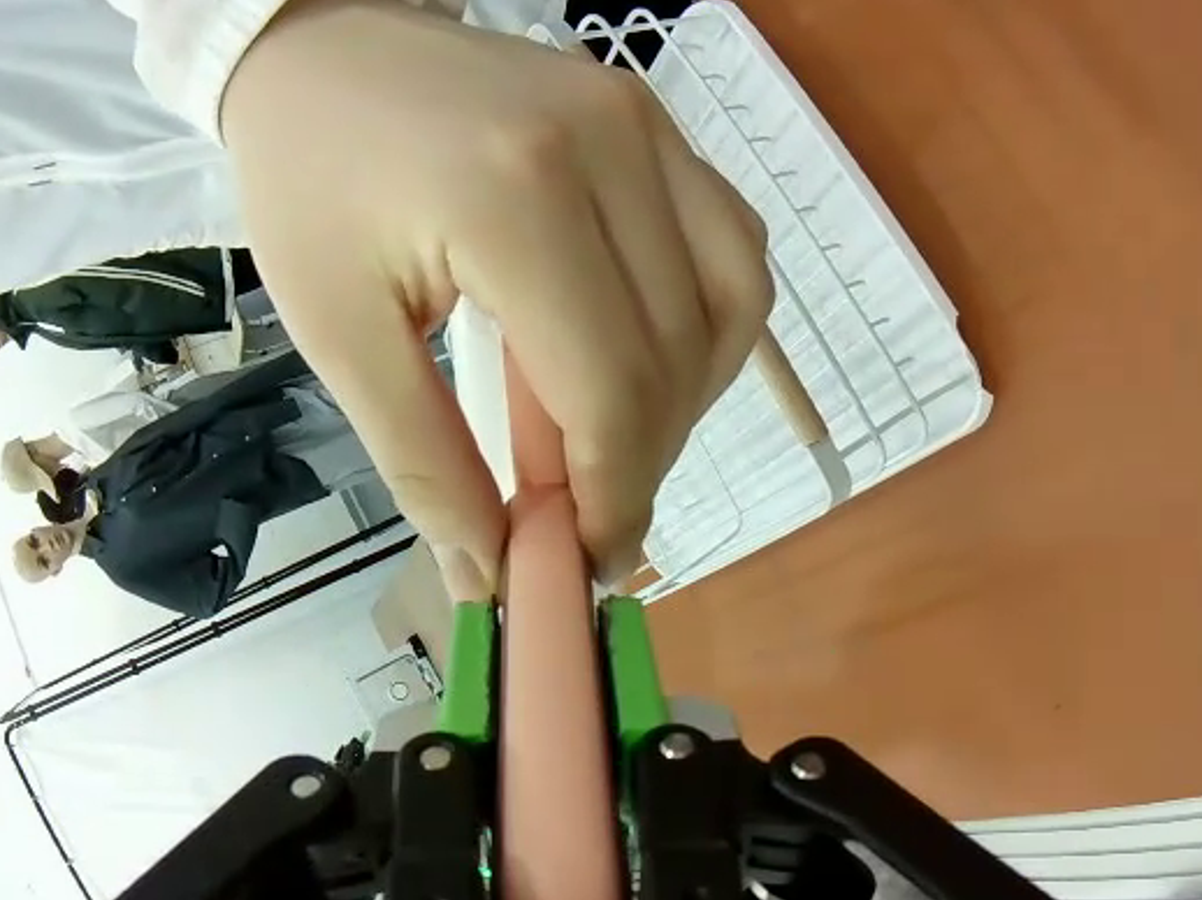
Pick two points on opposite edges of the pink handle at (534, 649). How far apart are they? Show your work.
Actual size ~ 1.6 cm
Edge pixels: (501, 651), (596, 648)
Apparent size = sqrt((596 - 501)**2 + (651 - 648)**2) = 95 px
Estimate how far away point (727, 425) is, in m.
0.651
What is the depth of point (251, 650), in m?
3.272
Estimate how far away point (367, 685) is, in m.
2.443
